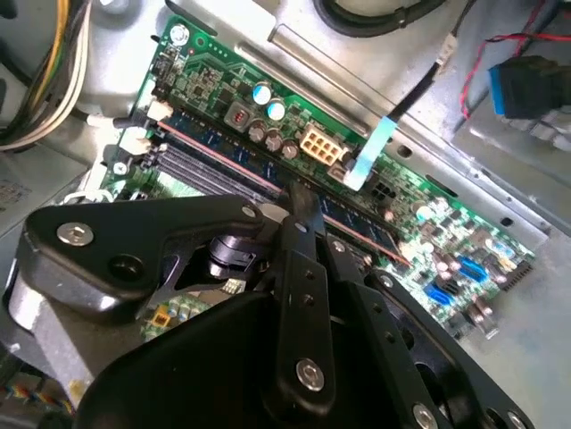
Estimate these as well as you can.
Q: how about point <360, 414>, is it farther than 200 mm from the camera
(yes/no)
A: No.
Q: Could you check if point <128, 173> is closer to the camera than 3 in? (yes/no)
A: No.
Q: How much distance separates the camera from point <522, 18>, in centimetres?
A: 16.3 cm.
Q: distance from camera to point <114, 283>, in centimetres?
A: 6.5 cm.
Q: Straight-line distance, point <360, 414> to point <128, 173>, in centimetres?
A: 16.2 cm.
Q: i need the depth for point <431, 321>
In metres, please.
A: 0.105 m.
